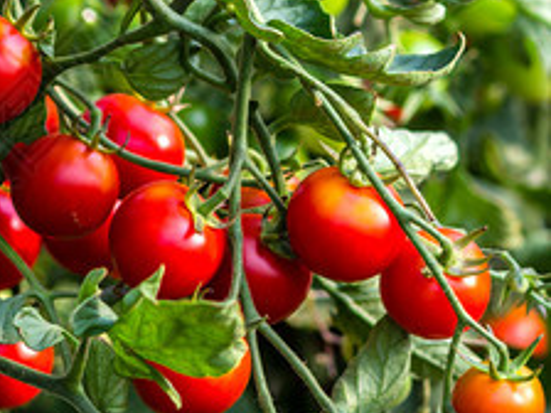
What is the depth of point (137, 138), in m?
0.750
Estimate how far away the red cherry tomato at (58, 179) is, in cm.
71.8
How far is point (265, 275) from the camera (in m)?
0.728
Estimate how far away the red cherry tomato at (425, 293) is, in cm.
72.4
